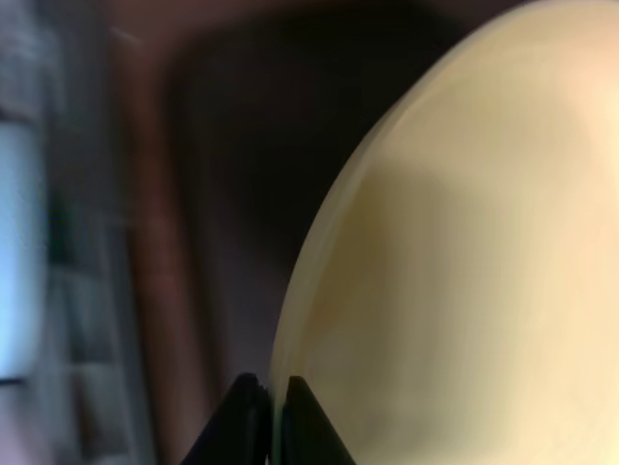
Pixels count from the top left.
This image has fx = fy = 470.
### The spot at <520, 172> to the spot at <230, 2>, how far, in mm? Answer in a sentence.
The distance of the spot at <520, 172> from the spot at <230, 2> is about 249 millimeters.

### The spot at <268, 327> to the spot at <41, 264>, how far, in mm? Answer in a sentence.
The distance of the spot at <268, 327> from the spot at <41, 264> is about 130 millimeters.

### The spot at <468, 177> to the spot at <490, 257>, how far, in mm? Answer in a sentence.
The distance of the spot at <468, 177> from the spot at <490, 257> is about 23 millimeters.

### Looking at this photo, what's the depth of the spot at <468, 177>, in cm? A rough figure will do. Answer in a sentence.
The distance from the camera to the spot at <468, 177> is 12 centimeters.

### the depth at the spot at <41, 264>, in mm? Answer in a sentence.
The z-distance from the camera to the spot at <41, 264> is 172 millimeters.

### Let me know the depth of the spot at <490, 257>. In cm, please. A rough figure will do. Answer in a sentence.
The distance from the camera to the spot at <490, 257> is 13 centimeters.

